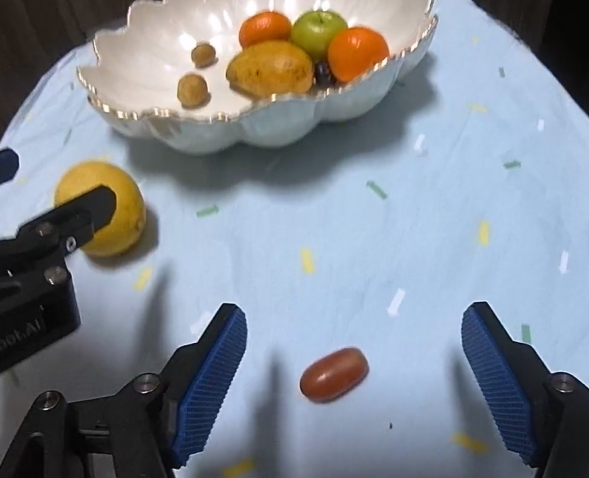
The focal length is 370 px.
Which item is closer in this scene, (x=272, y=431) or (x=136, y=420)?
(x=136, y=420)

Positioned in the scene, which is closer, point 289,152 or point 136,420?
point 136,420

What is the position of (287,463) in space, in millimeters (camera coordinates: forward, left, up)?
(138, 6, -95)

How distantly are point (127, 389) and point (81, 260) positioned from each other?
16.9 cm

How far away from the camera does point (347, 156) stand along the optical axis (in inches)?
9.01

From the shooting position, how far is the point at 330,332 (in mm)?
169

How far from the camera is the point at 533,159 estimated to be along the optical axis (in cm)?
20.1

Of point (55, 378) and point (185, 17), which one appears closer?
point (55, 378)

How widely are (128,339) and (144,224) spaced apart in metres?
0.065

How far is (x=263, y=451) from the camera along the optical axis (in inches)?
5.60

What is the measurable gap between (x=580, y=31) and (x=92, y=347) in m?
0.838

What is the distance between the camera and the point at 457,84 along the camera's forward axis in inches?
9.97

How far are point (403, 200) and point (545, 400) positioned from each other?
0.154 m

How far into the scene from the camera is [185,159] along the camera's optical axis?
0.250 m

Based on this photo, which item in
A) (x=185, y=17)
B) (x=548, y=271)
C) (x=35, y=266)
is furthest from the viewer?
(x=185, y=17)

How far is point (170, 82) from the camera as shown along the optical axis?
301mm

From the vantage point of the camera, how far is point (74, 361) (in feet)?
0.578

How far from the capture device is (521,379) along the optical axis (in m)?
0.070

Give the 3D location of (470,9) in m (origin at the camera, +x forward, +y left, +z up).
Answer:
(0.315, -0.184, 0.250)

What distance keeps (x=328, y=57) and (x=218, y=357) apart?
22.2cm

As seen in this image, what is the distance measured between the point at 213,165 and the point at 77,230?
133mm

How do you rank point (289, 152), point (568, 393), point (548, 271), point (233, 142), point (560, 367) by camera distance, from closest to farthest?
point (568, 393) < point (560, 367) < point (548, 271) < point (233, 142) < point (289, 152)

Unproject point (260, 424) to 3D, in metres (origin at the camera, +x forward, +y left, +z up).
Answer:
(0.149, 0.018, -0.082)
